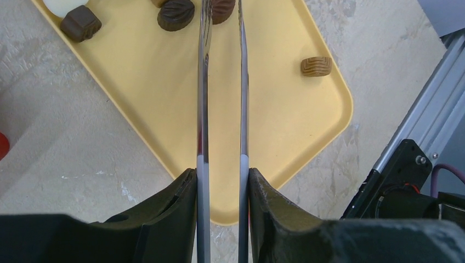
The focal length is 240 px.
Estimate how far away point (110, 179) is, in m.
0.212
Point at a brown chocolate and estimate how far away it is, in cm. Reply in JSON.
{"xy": [81, 24], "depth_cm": 17.7}
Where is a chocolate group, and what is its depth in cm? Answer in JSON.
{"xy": [173, 15], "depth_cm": 20.7}
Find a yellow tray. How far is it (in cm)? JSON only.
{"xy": [137, 57], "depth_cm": 21.2}
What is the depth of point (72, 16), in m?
0.175
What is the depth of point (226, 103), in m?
0.244
